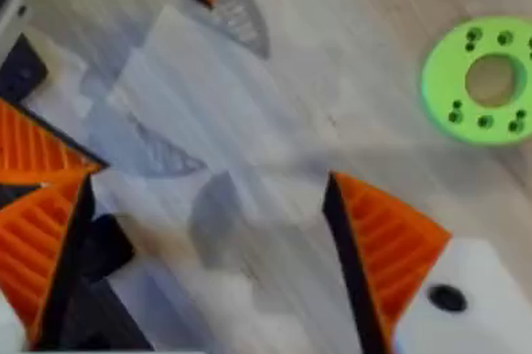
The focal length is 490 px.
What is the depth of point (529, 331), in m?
0.108
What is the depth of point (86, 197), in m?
0.171
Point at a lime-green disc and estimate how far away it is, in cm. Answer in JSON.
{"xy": [489, 35], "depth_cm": 33.0}
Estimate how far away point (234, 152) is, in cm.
39.8
